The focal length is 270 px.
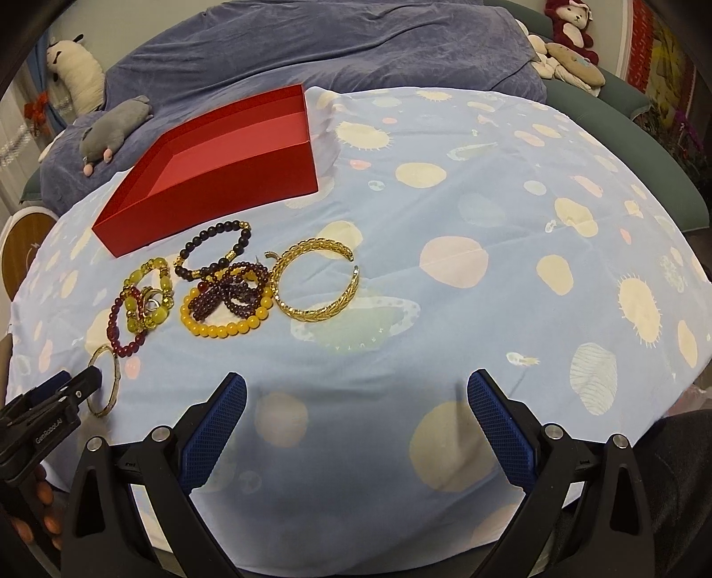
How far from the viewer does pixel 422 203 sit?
0.203 metres

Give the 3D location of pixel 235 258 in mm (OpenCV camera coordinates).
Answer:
(-91, -30, 191)

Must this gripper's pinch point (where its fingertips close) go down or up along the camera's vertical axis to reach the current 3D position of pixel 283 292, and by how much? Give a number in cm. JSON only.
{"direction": "up", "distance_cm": 4.1}

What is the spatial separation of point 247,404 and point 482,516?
13.4 cm

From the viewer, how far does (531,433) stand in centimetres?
6.5

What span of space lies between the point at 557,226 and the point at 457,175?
0.102 meters

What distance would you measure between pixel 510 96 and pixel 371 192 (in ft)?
1.588

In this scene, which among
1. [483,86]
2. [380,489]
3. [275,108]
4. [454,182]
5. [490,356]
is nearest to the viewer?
[380,489]

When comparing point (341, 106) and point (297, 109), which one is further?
point (297, 109)

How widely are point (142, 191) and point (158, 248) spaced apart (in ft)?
0.483

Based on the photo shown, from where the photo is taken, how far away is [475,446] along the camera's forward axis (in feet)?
0.365

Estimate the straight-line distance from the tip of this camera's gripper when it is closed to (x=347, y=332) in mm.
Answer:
29

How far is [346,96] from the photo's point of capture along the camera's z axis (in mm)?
359

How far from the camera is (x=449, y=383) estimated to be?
130mm

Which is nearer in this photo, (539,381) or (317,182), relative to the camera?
(539,381)

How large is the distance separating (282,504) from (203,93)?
1.429 metres

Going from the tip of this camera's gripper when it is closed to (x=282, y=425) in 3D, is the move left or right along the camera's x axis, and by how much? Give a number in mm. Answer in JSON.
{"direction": "left", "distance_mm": 39}

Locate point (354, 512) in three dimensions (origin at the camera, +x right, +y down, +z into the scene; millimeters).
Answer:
(-1, 99, 100)

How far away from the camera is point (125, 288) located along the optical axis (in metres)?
0.175

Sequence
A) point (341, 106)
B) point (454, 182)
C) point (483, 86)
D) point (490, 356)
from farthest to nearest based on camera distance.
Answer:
point (483, 86) > point (341, 106) > point (454, 182) > point (490, 356)

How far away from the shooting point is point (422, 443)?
0.116 meters

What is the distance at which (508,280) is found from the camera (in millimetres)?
159

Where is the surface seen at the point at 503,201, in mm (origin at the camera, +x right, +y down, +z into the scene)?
(124, -84, 201)

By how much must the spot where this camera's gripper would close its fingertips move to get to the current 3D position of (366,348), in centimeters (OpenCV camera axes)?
(0.4, -1.0, 1.5)

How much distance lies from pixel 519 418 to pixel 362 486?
0.078 metres

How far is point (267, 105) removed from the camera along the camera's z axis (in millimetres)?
320
